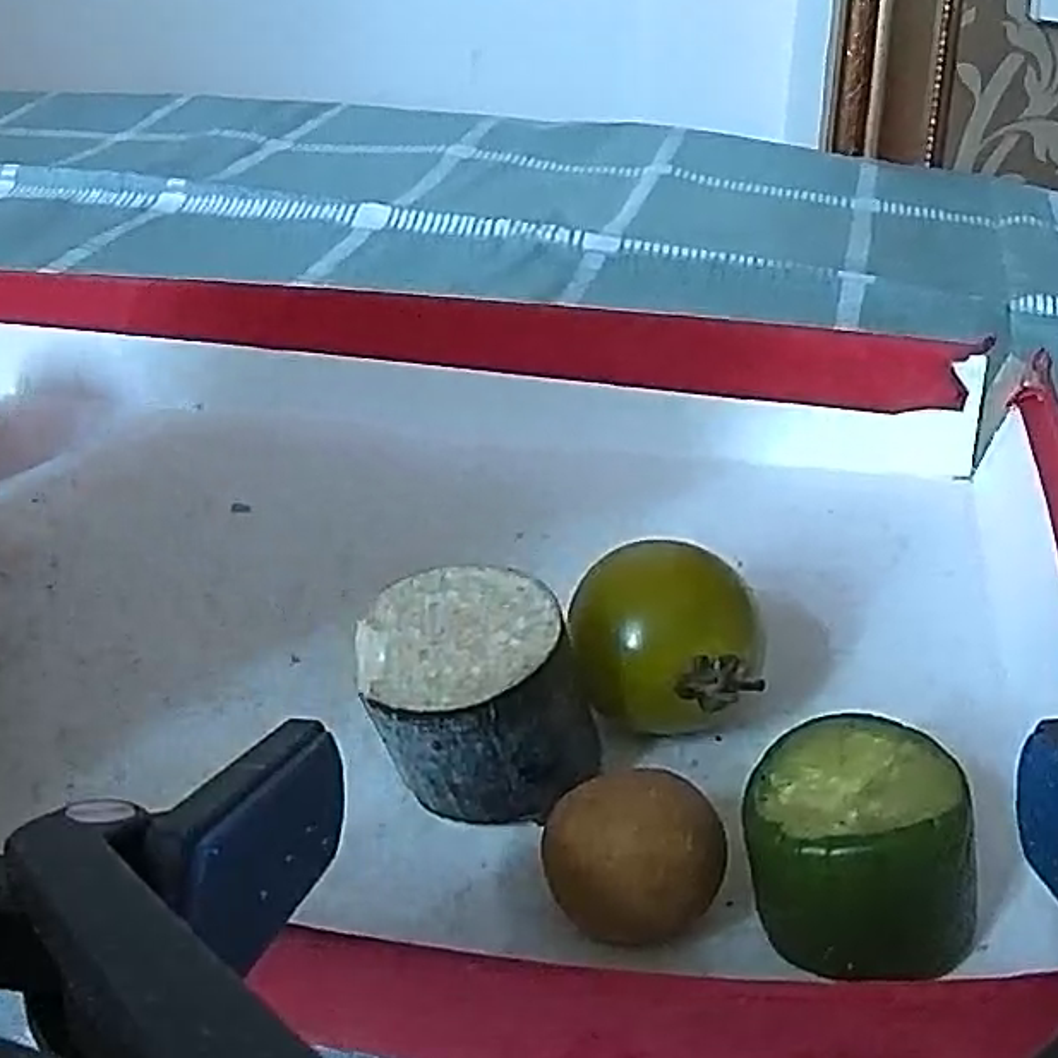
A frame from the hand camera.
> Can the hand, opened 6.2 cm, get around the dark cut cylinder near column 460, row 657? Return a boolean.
true
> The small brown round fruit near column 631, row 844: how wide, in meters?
0.026 m
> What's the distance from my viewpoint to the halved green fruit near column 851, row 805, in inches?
6.7 in
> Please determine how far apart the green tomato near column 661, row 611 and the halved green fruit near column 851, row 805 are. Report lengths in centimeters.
5.2 cm
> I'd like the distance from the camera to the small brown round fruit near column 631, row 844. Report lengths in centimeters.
17.2 cm
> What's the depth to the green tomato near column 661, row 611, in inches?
8.2 in
